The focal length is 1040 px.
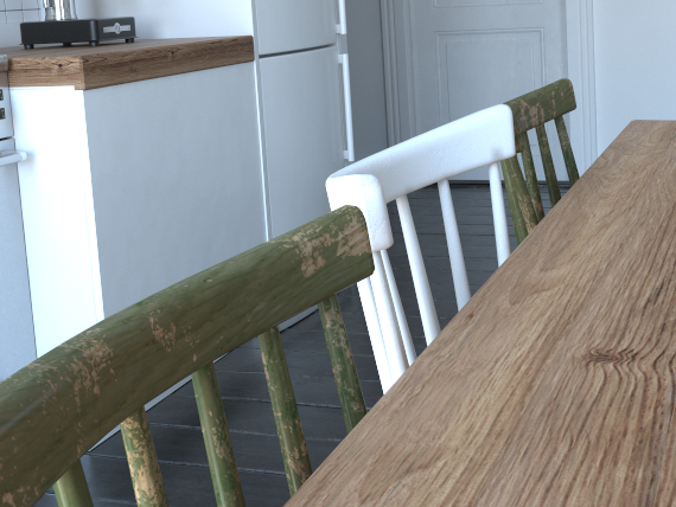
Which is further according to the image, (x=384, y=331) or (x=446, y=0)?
(x=446, y=0)

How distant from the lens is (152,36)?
119 inches

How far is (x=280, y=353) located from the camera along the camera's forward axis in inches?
27.5

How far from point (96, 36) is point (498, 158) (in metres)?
1.77

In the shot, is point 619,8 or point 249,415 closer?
point 249,415

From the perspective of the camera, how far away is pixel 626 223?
1.12m

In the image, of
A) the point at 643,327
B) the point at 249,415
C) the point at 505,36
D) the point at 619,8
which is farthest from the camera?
the point at 505,36

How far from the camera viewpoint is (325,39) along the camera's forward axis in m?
3.31

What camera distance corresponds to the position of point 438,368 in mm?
734

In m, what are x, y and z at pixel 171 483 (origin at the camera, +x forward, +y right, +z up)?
(2.26, -0.34, -0.47)

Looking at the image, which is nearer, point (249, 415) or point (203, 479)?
point (203, 479)

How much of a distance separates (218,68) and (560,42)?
2.55 meters

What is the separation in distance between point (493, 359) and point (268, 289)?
0.17 m

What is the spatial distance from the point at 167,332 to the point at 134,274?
1.87m

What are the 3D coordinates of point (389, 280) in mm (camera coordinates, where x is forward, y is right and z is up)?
(1048, 52, -26)

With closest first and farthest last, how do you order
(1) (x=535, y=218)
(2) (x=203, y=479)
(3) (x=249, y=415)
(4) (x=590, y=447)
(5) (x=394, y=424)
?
(4) (x=590, y=447) < (5) (x=394, y=424) < (1) (x=535, y=218) < (2) (x=203, y=479) < (3) (x=249, y=415)

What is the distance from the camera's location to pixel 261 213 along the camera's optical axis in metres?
3.01

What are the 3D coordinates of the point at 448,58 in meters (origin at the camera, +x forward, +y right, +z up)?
(5.07, 0.55, 0.96)

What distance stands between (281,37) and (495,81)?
86.3 inches

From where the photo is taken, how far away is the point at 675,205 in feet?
3.90

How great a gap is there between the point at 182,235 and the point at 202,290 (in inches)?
78.9

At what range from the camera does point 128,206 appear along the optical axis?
2.41 metres

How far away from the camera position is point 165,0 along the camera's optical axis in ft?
9.78
